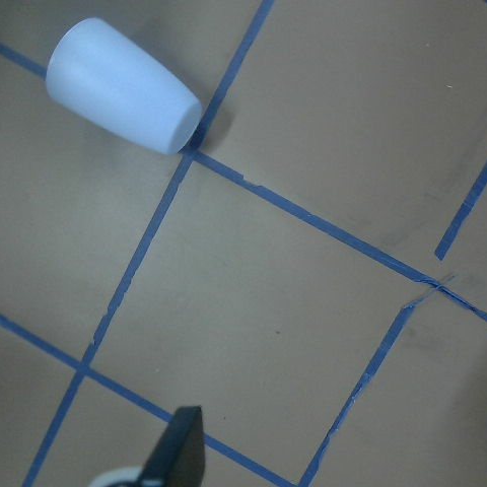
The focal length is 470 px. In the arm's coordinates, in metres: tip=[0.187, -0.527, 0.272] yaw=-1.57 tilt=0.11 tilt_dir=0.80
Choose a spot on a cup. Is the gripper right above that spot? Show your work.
Cup: at (101, 76)
Spot straight below the gripper: (348, 299)
Gap right in the picture: about -0.185 m
Gap up in the picture: about 0.186 m
Picture right, in the arm's axes = (cos(yaw), sin(yaw)) = (cos(-1.57), sin(-1.57)) = (0.001, -1.000)
Picture up, in the arm's axes = (-sin(yaw), cos(yaw)) = (1.000, 0.001)
Move = gap right * picture right + gap up * picture up = -0.185 * (0.001, -1.000) + 0.186 * (1.000, 0.001) = (0.186, 0.185) m
Target = tip + move = (0.187, -0.527) + (0.186, 0.185) = (0.373, -0.342) m
Distance to move = sqrt(0.186^2 + 0.185^2) = 0.262 m
Lined up (within 0.02 m)? 0.262 >= 0.02, so no
